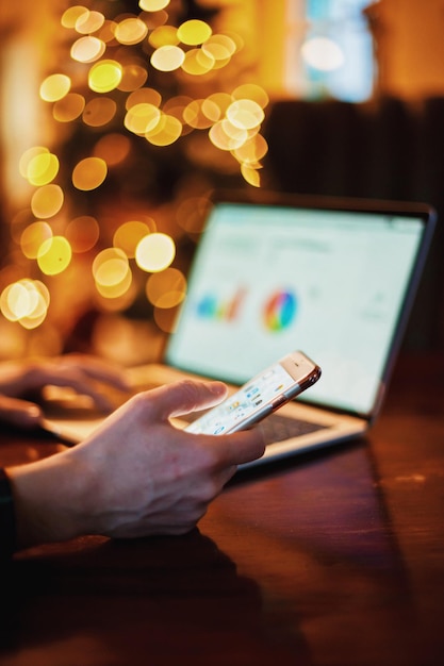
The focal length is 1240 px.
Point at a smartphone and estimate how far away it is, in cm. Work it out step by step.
Pixel: (259, 396)
Edges: (195, 433), (315, 363)
Size in pixels = √((315 − 195)² + (433 − 363)²) = 139 px
Real size ≈ 9.5 cm
Depth = focal length × real size ÷ size in pixels = 1240 × 9.5 ÷ 139 = 84.7 cm
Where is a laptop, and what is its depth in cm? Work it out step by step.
Pixel: (295, 305)
Edges: (65, 439), (432, 216)
Size in pixels = √((432 − 65)² + (439 − 216)²) = 429 px
Real size ≈ 39.7 cm
Depth = focal length × real size ÷ size in pixels = 1240 × 39.7 ÷ 429 = 114.8 cm
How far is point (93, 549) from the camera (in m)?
0.800
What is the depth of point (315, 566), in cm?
77.6
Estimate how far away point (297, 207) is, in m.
1.206
